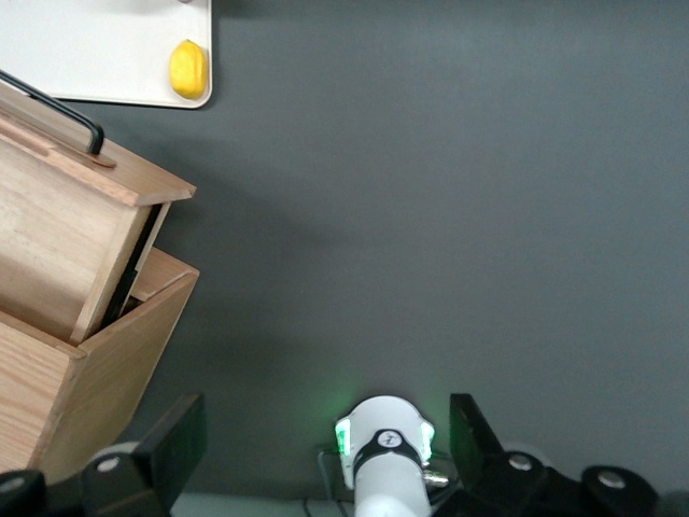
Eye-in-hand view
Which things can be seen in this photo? There is a wooden box-like unit with a black handle, a white tray, a yellow lemon-like object, a white robot arm part with green lights, and black gripper fingers.
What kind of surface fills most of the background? It is a plain, smooth, dark grey surface.
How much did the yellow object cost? Can't tell from the photo.
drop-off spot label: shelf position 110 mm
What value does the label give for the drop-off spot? 110 mm
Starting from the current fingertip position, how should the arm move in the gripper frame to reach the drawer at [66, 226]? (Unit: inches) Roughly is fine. 12 inches left, then 2 inches up, then 12 inches forward
